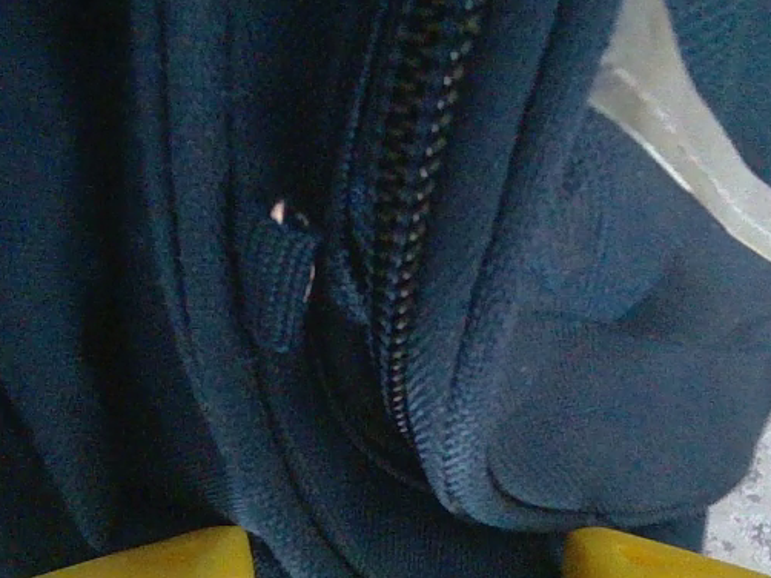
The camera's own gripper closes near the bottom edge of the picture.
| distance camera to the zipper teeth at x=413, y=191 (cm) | 7.1 |
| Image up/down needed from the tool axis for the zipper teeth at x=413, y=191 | up |
